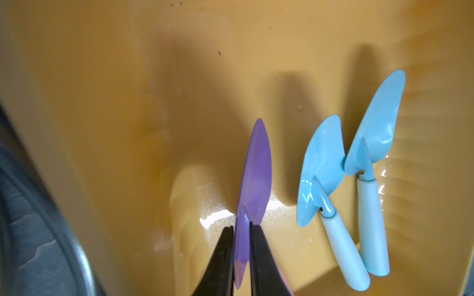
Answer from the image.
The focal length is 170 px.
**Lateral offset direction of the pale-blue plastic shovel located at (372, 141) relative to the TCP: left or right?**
right

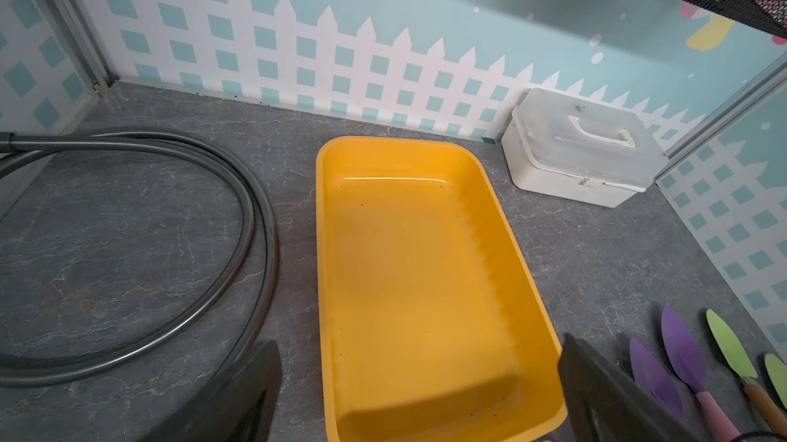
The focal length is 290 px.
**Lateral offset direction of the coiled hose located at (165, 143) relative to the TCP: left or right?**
left

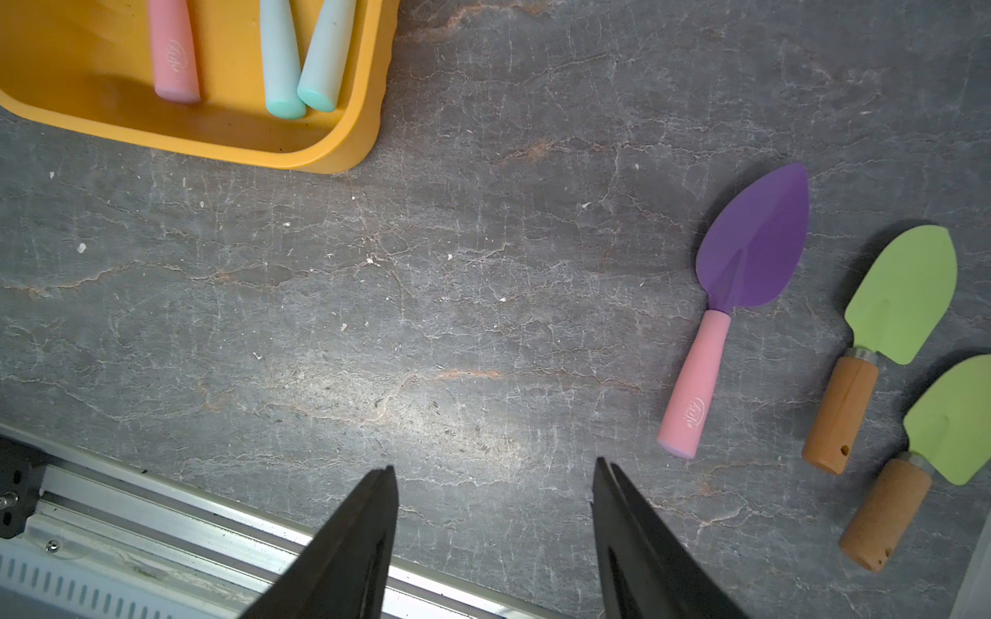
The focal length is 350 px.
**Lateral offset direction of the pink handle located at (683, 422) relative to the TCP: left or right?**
right

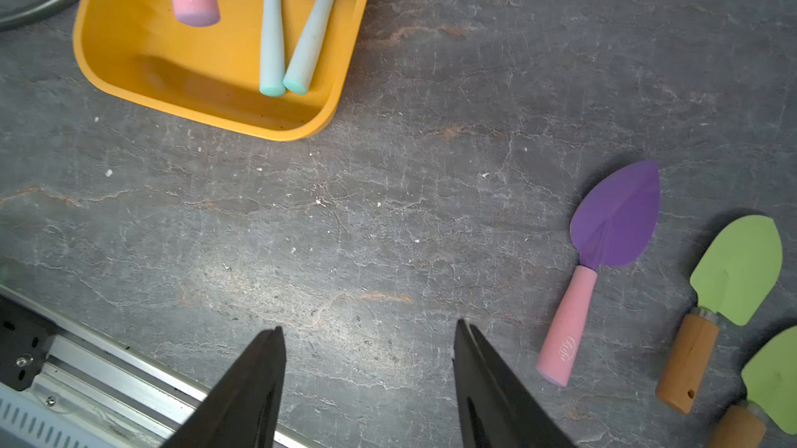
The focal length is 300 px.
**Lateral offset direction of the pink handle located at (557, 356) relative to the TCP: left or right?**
right

